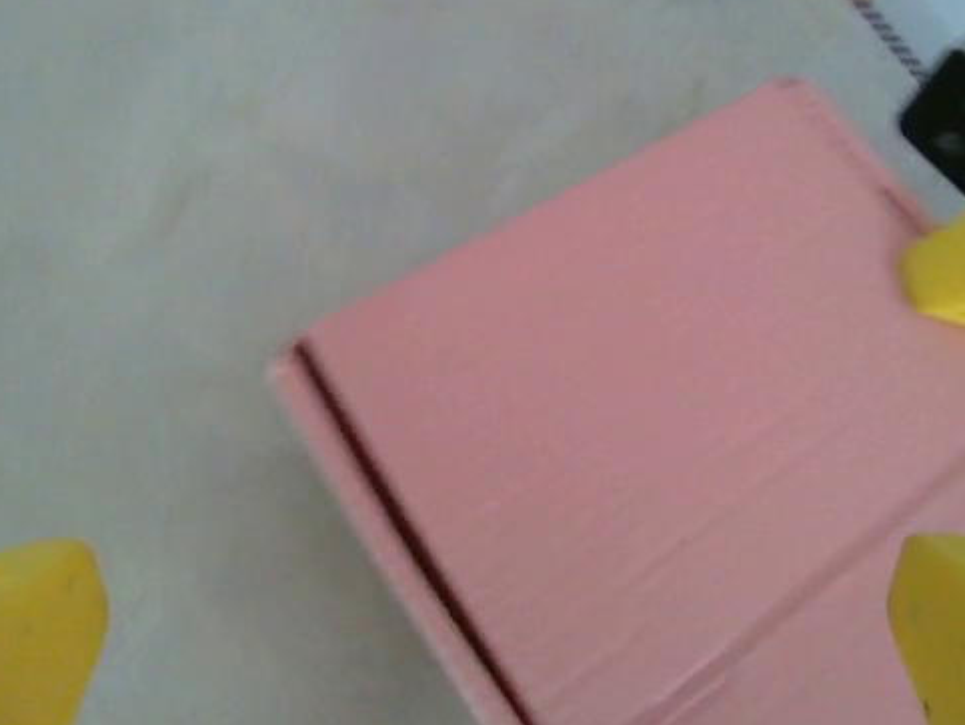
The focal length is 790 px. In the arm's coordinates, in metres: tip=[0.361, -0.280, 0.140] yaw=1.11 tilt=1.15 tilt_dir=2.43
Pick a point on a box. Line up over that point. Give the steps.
Box: at (635, 441)
Spot straight below the gripper: (239, 712)
Gap right in the picture ~ 0.052 m
Gap up in the picture ~ 0.042 m
Picture right, in the arm's axes = (cos(yaw), sin(yaw)) = (cos(1.11), sin(1.11)) = (0.445, 0.896)
Picture up, in the arm's axes = (-sin(yaw), cos(yaw)) = (-0.896, 0.445)
Move = gap right * picture right + gap up * picture up = 0.052 * (0.445, 0.896) + 0.042 * (-0.896, 0.445) = (-0.014, 0.065) m
Target = tip + move = (0.361, -0.280) + (-0.014, 0.065) = (0.347, -0.215) m
Distance to move = sqrt((-0.014)**2 + 0.065**2) = 0.066 m
Lined up already (within 0.02 m)? 0.066 >= 0.02, so no
